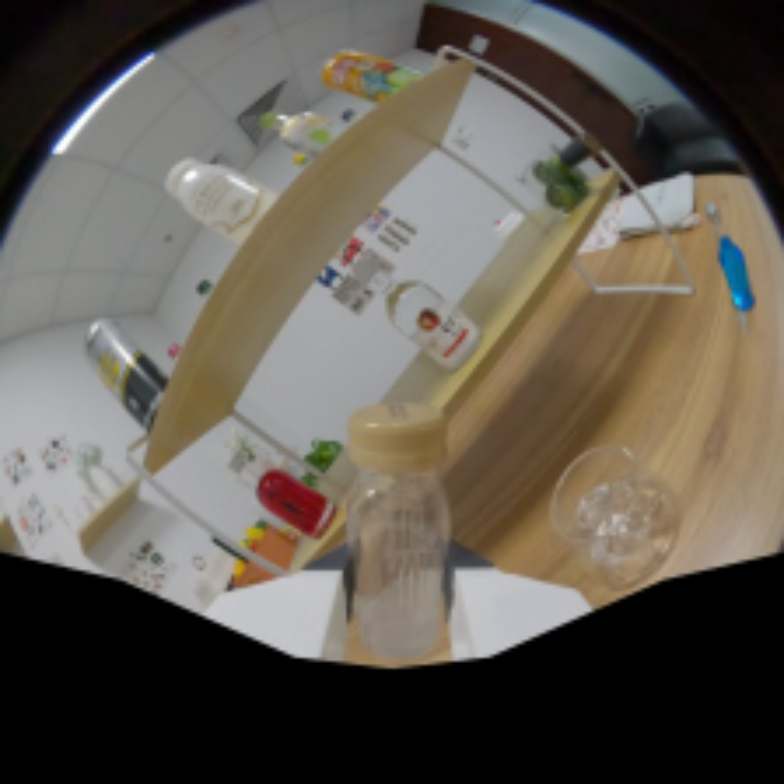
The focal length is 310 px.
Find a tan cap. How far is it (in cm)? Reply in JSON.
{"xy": [400, 439], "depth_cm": 8.3}
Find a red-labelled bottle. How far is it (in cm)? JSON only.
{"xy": [432, 323], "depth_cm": 19.8}
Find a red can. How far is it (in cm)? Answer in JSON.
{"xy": [295, 498], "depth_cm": 23.1}
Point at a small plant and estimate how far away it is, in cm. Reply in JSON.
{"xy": [565, 176], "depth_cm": 16.9}
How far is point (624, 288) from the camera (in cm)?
30.4
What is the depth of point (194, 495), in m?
1.025
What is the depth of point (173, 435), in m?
0.221
